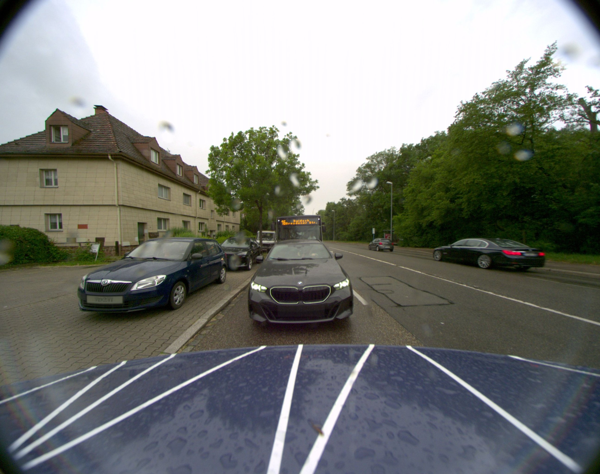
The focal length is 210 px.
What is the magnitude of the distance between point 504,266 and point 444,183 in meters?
16.2

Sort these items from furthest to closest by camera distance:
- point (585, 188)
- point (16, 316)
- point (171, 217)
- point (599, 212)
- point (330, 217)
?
point (330, 217)
point (171, 217)
point (585, 188)
point (599, 212)
point (16, 316)

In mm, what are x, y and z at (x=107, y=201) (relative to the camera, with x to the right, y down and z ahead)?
(-11690, -2259, 12694)

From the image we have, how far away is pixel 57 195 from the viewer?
12.6 m

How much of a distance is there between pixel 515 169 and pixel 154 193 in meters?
26.0

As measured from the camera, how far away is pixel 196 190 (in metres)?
22.0

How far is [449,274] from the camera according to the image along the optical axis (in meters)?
8.81

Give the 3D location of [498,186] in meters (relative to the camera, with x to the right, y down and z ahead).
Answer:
(13.78, -3.65, 14.73)

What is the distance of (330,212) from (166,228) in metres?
66.2

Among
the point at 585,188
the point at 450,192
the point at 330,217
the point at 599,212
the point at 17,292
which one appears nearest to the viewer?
the point at 17,292

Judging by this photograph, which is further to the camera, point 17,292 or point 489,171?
point 489,171

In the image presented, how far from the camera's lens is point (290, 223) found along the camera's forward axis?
11.5 meters

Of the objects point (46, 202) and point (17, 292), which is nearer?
point (17, 292)

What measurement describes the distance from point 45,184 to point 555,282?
25587mm

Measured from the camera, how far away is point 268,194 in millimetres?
14991

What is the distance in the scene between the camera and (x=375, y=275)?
8.63 meters

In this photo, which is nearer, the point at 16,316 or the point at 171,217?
the point at 16,316

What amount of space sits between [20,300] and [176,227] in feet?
47.5

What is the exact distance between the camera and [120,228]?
1295 cm

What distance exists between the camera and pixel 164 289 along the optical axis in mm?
3993

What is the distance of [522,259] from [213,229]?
27.9 m

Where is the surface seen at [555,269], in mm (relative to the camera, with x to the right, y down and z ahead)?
(9333, 1095, 7742)

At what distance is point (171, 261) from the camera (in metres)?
5.67
